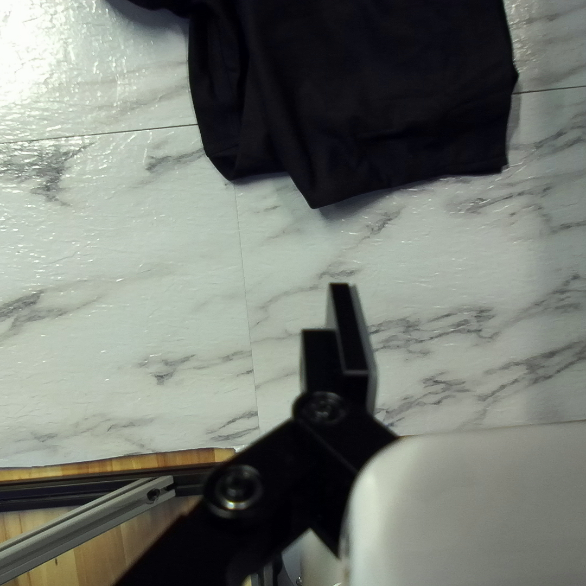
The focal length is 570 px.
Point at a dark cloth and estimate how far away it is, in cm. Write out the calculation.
Position in the image: (353, 88)
Endpoints: (193, 103), (509, 103)
Size in the image = 509 - 193 = 316 px
Physical size ~ 24.7 cm
Distance from the camera = focal length * physical size / size in the image = 570 * 24.7 / 316 = 44.6 cm
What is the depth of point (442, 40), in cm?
44.2
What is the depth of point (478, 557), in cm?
6.4
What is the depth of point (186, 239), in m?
0.469
